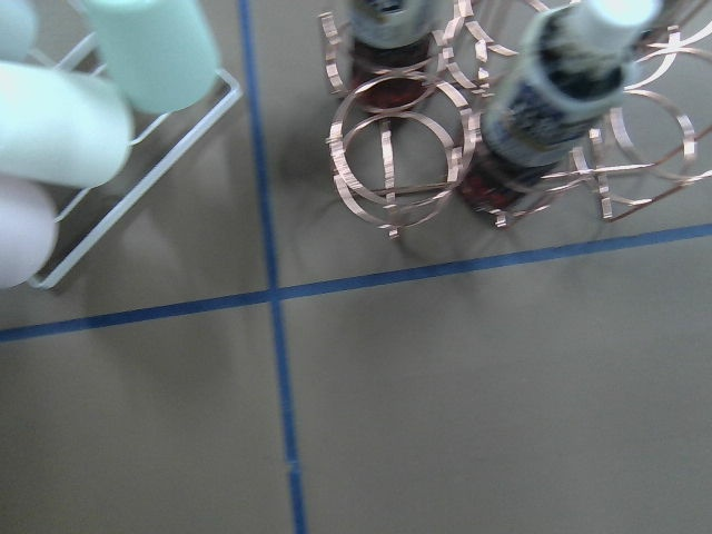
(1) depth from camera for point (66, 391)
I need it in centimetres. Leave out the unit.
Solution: 41.5
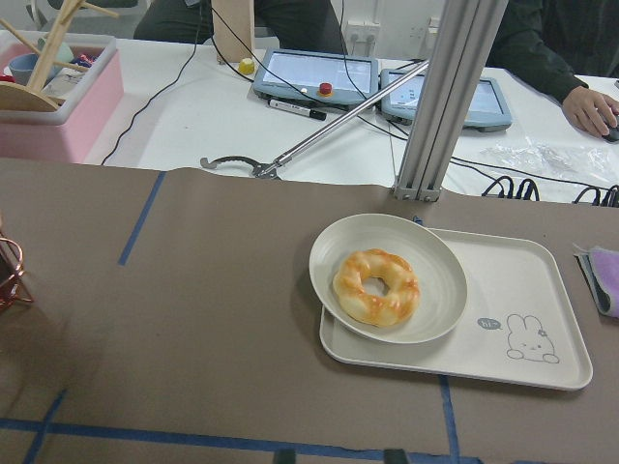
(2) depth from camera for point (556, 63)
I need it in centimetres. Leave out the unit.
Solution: 117.1
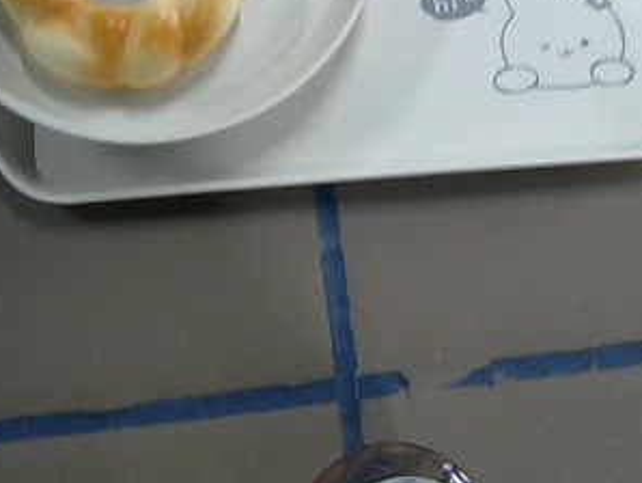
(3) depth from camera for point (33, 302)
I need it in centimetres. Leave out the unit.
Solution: 43.5
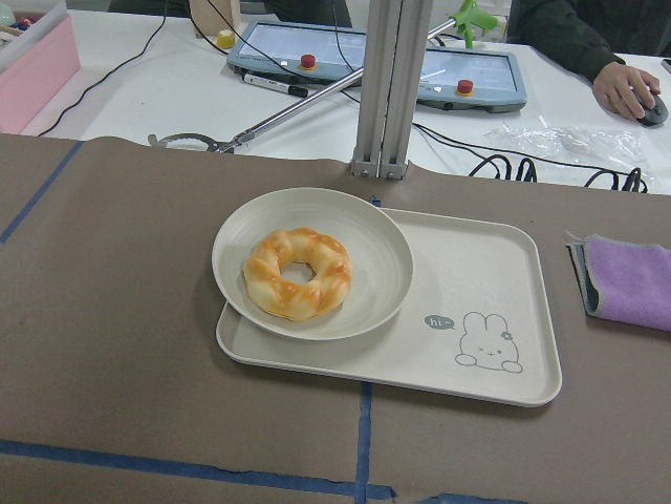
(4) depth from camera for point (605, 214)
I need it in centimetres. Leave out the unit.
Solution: 60.0
